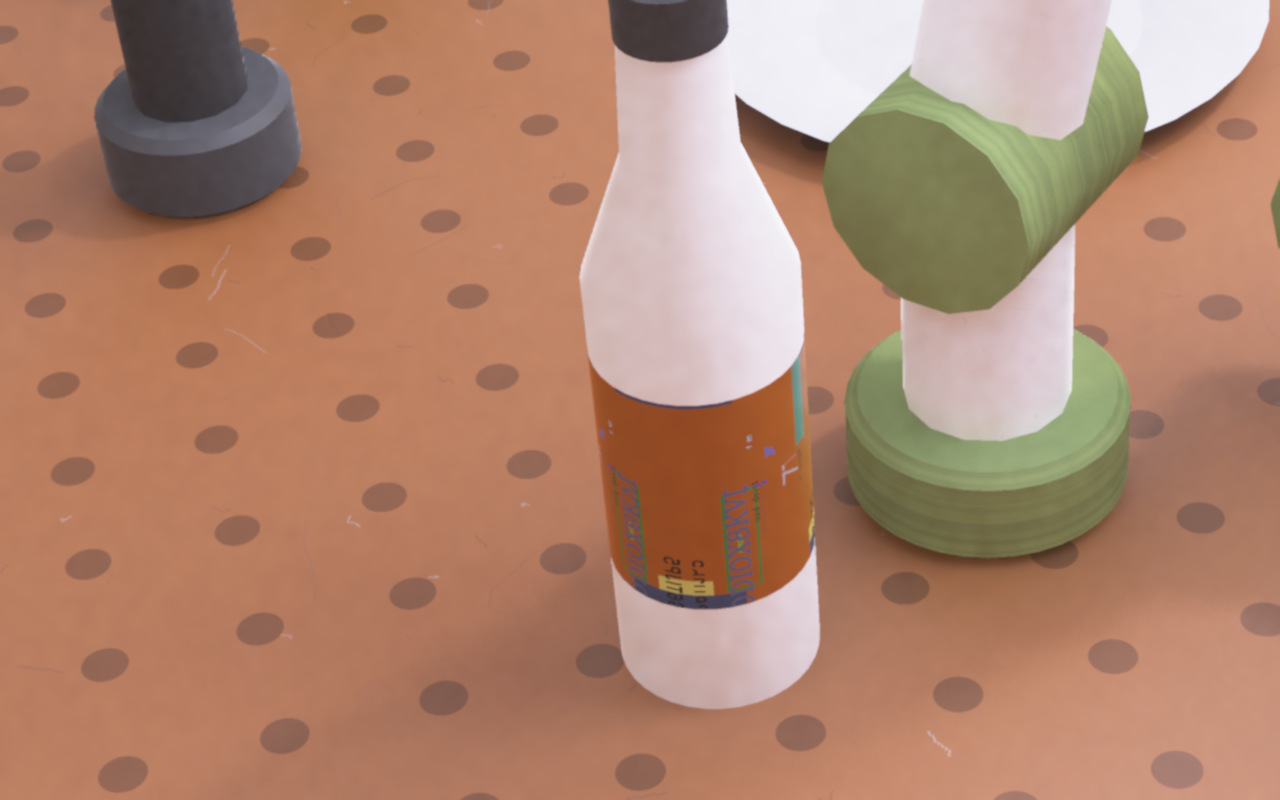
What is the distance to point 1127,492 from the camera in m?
0.91

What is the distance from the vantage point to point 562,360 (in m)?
0.98

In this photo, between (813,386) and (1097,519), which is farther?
(813,386)

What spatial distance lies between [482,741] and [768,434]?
0.13 m

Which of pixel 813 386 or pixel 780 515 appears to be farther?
pixel 813 386

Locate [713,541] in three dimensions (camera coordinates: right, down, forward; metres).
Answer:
(0.020, 0.039, 0.807)

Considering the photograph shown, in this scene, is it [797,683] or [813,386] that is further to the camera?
[813,386]

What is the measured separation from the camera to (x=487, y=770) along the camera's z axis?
836 mm

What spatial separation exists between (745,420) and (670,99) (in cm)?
9.8

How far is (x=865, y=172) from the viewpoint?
2.703 ft

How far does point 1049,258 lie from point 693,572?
14.0cm

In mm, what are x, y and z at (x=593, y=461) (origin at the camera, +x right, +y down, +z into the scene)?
(-15, 20, 940)

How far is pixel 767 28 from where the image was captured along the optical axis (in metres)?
1.12

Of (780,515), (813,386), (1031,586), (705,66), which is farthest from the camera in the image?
(813,386)

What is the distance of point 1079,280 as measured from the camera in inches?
39.16

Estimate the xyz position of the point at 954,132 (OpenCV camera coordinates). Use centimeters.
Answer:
(8.6, -7.3, 79.6)

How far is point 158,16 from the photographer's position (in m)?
1.02

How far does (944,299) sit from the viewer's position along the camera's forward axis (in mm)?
835

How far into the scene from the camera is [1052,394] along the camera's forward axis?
877 mm

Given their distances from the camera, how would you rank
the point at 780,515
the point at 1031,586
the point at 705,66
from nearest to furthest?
the point at 705,66 → the point at 780,515 → the point at 1031,586

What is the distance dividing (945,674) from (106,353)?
0.33 metres

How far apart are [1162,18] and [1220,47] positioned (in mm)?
37

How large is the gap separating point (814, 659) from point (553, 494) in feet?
0.38
